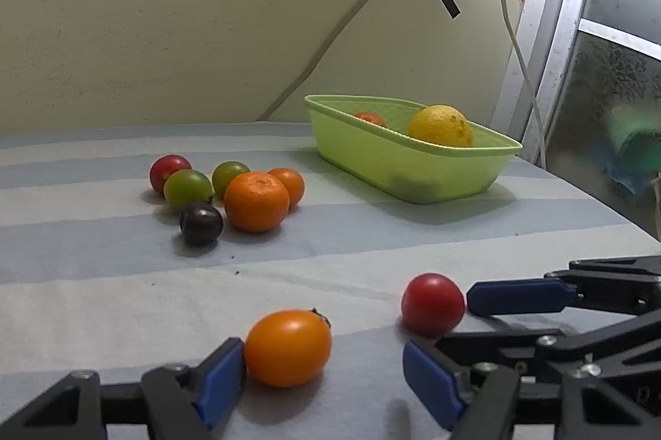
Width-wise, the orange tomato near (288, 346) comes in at 32 millimeters.
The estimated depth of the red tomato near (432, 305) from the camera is 188 millimeters.
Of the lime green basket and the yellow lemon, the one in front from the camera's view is the lime green basket.
